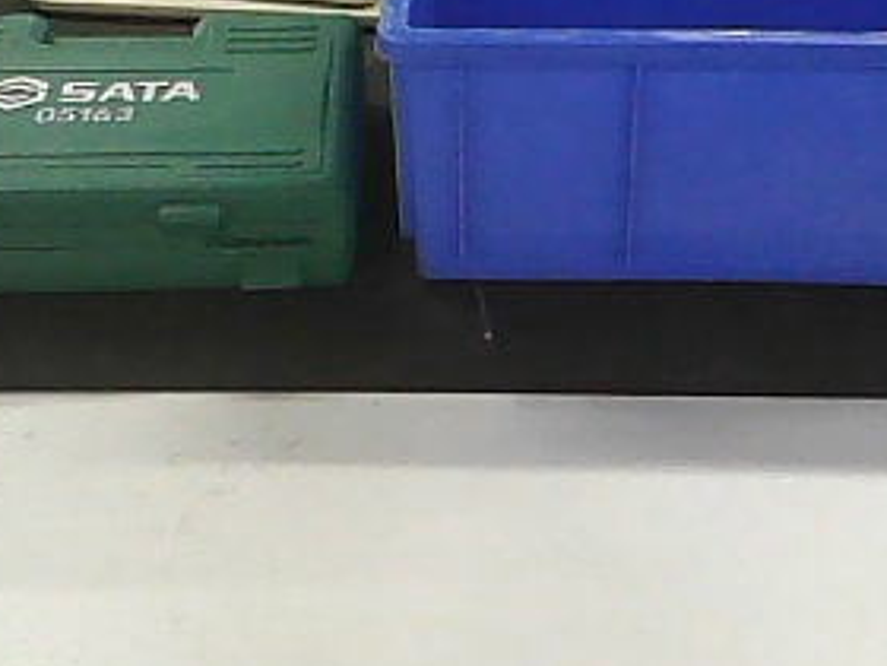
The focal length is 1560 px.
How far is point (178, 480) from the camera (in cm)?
86.0
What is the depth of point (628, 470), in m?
0.865
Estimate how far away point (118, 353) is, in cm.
93.3
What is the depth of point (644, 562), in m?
0.806
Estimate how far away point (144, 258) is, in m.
0.927
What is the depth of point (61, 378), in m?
0.927
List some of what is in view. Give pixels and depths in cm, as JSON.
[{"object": "large blue plastic bin", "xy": [635, 65], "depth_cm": 86.9}]
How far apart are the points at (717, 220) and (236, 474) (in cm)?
31.4
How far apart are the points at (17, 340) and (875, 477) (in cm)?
50.6
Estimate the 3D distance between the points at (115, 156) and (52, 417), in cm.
15.9
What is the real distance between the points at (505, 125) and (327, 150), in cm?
12.5
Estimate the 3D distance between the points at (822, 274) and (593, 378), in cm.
15.2
